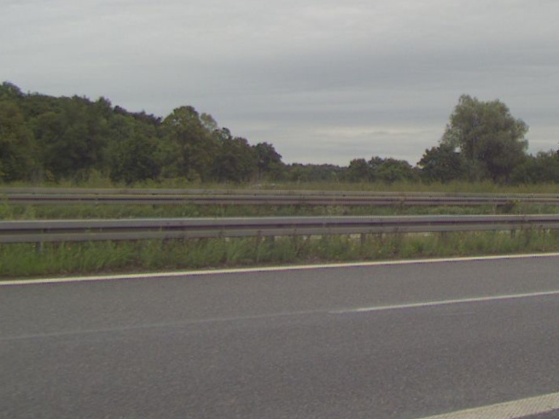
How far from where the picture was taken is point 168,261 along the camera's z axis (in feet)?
43.0

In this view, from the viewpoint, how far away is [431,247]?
15933 millimetres

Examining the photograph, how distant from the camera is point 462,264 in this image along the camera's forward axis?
1348 cm

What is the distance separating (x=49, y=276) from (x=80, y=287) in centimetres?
142

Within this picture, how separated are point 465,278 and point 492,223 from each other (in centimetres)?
591

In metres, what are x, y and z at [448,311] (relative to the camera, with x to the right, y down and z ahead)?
(1.88, 1.08, 9.21)

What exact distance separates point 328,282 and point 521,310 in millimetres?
2802

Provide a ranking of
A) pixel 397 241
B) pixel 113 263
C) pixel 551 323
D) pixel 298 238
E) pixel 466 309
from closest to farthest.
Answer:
1. pixel 551 323
2. pixel 466 309
3. pixel 113 263
4. pixel 298 238
5. pixel 397 241

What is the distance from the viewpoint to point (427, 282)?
11287 mm

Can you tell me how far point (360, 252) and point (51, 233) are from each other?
5.23 meters

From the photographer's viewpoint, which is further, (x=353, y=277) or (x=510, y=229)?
(x=510, y=229)

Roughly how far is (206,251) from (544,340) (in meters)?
7.15

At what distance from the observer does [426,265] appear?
43.0 ft

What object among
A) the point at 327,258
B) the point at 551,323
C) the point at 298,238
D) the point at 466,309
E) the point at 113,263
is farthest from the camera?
the point at 298,238

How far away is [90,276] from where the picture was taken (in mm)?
11235

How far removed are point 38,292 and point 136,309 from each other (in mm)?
1608

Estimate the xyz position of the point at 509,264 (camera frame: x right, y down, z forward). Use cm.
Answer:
(375, 87, 1347)

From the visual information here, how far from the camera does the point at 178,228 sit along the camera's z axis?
44.9ft

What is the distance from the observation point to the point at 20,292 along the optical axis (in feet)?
32.7

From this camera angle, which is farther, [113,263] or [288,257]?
[288,257]

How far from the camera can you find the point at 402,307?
369 inches

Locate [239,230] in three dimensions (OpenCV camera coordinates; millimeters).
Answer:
(-648, 334, 14300)
